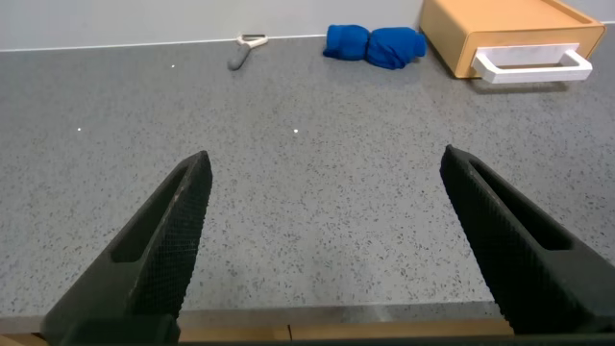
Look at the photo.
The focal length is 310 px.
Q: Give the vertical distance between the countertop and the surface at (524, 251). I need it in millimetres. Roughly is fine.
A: 189
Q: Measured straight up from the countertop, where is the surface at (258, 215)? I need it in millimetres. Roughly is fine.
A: 0
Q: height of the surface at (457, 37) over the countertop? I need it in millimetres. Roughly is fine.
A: 57
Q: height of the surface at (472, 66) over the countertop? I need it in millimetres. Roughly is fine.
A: 25
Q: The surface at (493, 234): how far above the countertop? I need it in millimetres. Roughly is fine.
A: 181
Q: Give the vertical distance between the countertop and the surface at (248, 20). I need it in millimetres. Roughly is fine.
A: 36
